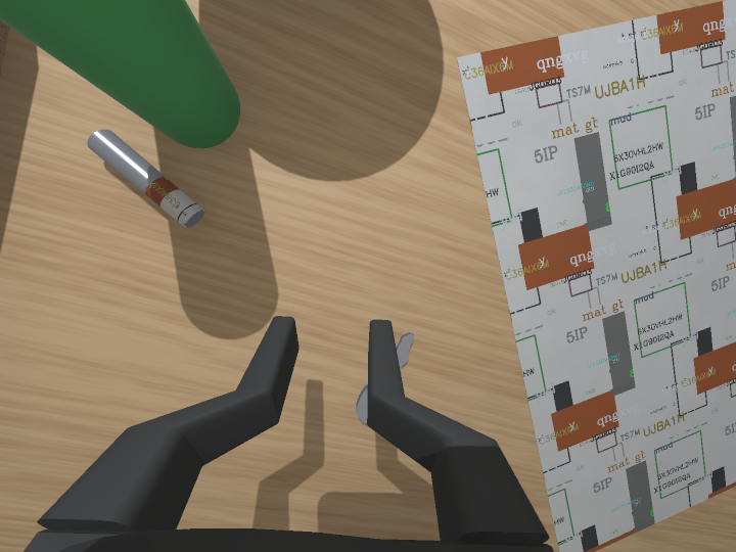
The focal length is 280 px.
Say the depth of the battery at pixel 145,177. Give it in inches. Roughly is fine.
Answer:
4
Work out how far the battery at pixel 145,177 is from the cylinder at pixel 138,60. Give it in inches. Roughly is fine.
Answer:
2
Looking at this photo, what's the depth of point 668,169 (inches)? Roughly is fine.
Answer:
6
depth from camera for the cylinder at pixel 138,60
Give it in inches. Roughly is fine.
Answer:
3
closer to camera: point 2,470 or point 640,294?
Answer:
point 2,470
